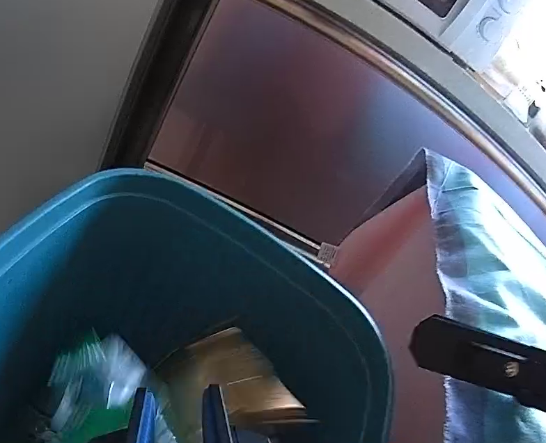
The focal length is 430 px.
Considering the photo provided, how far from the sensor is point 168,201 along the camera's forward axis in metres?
0.202

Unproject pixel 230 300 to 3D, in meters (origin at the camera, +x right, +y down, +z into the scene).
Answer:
(-0.021, 0.040, 0.215)

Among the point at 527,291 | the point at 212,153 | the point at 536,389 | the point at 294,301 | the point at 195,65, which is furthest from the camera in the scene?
the point at 212,153

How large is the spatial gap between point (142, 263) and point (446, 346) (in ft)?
0.504

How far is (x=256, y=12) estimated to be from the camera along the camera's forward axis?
48.4cm

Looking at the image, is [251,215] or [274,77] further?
[251,215]

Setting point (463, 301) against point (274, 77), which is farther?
point (274, 77)

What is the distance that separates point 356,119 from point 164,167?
28.3 cm

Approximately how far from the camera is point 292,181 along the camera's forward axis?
62.4 centimetres

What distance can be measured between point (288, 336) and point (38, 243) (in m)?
0.130

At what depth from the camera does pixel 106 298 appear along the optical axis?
0.702 ft

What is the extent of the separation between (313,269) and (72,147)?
0.405 metres

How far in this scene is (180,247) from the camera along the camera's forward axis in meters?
0.209

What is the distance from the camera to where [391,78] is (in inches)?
20.71

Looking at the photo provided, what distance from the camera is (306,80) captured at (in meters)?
0.534

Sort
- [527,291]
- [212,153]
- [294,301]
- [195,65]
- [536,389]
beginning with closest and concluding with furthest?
[536,389], [294,301], [527,291], [195,65], [212,153]

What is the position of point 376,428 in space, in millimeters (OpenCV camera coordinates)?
(55, 97, 188)

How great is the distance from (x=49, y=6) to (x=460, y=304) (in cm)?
46.8

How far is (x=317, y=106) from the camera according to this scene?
1.819ft

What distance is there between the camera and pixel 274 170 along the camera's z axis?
0.613m

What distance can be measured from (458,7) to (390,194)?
0.397 metres

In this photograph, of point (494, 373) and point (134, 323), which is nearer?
point (494, 373)

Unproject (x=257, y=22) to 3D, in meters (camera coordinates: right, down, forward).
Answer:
(-0.008, -0.247, 0.491)
